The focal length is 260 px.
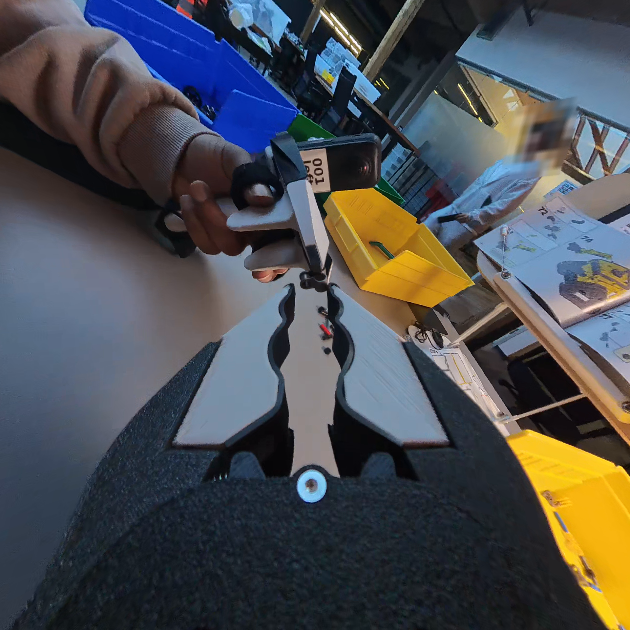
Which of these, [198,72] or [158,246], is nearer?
[158,246]

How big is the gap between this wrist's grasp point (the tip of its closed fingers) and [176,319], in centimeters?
12.9

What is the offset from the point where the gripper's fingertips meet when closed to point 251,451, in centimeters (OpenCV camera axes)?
(-1.6, 4.9, -8.6)

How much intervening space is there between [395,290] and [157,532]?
48.9cm

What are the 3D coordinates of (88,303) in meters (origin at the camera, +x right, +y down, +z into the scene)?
(-0.156, -0.008, 0.181)

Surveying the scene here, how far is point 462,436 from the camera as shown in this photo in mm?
65

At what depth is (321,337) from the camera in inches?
12.26

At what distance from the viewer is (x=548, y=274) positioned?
0.348 meters

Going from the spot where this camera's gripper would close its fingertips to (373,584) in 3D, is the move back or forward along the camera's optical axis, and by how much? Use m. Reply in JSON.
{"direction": "back", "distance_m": 0.112}

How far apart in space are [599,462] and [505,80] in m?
5.863

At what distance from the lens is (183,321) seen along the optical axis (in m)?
0.217

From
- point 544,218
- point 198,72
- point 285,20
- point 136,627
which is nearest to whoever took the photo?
point 136,627

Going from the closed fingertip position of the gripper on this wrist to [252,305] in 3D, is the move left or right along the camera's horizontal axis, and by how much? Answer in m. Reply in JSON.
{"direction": "left", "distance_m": 0.065}

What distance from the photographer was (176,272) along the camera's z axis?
243mm

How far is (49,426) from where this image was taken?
0.441ft

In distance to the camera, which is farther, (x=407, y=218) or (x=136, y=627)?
(x=407, y=218)

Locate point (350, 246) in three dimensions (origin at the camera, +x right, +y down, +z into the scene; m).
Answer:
(0.061, -0.118, 0.455)

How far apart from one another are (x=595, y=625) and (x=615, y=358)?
0.365 metres

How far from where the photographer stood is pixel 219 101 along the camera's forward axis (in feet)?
1.968

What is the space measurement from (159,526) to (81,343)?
0.553ft

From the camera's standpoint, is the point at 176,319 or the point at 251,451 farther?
the point at 176,319

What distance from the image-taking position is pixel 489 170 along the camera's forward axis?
2.064 metres

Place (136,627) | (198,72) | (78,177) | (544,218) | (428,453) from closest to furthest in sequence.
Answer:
(136,627)
(428,453)
(78,177)
(544,218)
(198,72)

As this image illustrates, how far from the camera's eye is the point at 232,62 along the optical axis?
1.825 ft

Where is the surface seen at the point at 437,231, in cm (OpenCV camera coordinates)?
(98.9, -67.5, 212.7)

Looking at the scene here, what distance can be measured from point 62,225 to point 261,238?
0.152m
